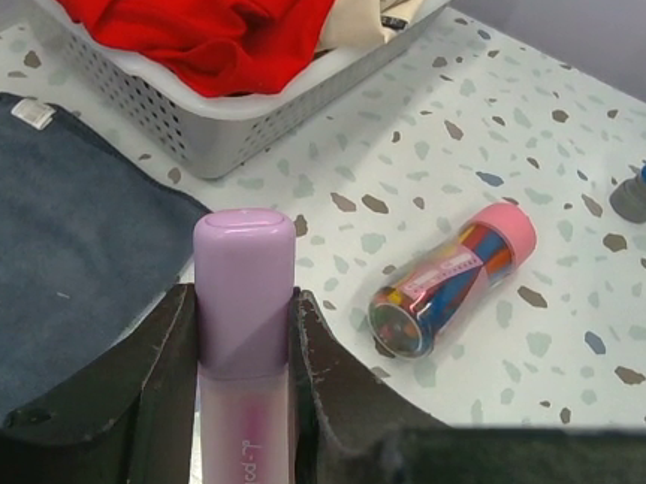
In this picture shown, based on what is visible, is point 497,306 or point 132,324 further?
point 497,306

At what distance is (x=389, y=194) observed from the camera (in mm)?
418

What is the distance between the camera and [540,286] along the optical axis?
402 millimetres

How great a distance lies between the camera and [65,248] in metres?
0.320

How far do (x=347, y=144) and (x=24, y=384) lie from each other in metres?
0.272

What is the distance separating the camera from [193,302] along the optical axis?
0.427ft

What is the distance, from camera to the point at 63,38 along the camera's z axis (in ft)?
1.274

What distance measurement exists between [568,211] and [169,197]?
29.6 centimetres

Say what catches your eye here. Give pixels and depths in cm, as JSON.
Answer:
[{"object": "lilac-capped pink marker", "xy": [242, 351], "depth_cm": 13.4}]

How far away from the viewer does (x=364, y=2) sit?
0.307m

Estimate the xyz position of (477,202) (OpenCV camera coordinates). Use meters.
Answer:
(0.112, -0.029, 0.435)

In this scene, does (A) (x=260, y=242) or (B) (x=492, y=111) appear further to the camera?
(B) (x=492, y=111)

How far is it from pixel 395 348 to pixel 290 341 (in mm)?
221

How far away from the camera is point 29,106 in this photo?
37.0 cm

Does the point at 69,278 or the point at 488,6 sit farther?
the point at 488,6

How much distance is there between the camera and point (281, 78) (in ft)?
0.960

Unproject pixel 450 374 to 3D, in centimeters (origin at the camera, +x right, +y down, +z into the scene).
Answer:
(7.3, 7.6, 34.7)

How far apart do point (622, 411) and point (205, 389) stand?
307 mm
